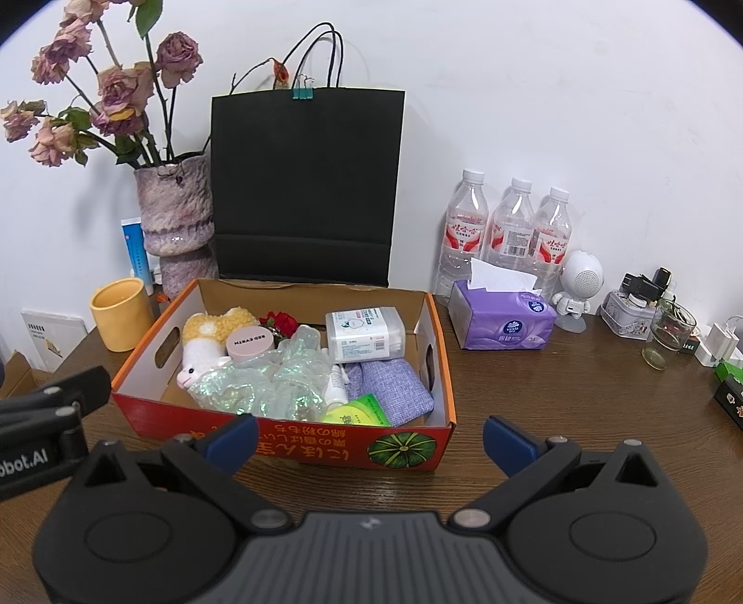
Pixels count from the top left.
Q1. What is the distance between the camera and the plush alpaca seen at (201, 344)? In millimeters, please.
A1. 362mm.

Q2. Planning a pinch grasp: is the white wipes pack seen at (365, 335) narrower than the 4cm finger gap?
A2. Nope.

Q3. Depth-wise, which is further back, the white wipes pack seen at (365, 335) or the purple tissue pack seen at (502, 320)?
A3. The purple tissue pack.

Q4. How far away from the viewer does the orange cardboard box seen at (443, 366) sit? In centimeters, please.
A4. 32.4cm.

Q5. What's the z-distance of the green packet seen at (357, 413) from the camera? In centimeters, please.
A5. 32.5cm.

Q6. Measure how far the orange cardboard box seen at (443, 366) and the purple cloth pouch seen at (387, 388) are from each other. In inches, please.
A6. 2.5in.

